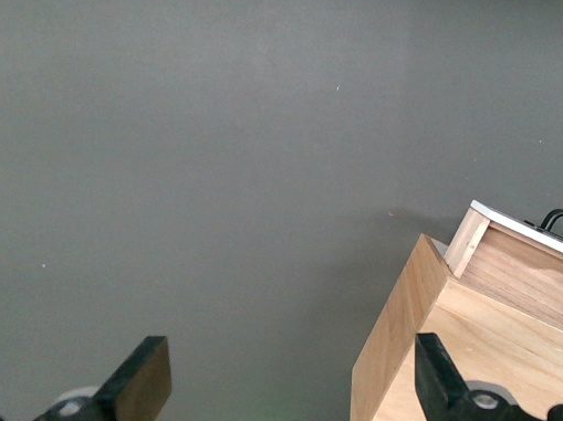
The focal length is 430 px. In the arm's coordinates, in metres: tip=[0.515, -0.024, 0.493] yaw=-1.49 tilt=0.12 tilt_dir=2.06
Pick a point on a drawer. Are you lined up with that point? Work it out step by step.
Drawer: pixel (561, 269)
Spot straight below the gripper: (350, 197)
Error right in the picture: about 0.246 m
Error up in the picture: about -0.066 m
Picture right, in the arm's axes = (cos(yaw), sin(yaw)) = (cos(-1.49), sin(-1.49)) = (0.081, -0.997)
Picture up, in the arm's axes = (-sin(yaw), cos(yaw)) = (0.997, 0.081)
Move = error right * picture right + error up * picture up = 0.246 * (0.081, -0.997) + (-0.066) * (0.997, 0.081) = (-0.046, -0.251) m
Target = tip + move = (0.515, -0.024) + (-0.046, -0.251) = (0.469, -0.275) m
Length of the move = sqrt((-0.046)^2 + (-0.251)^2) = 0.255 m
Lined up (within 0.02 m)? 0.255 >= 0.02, so no
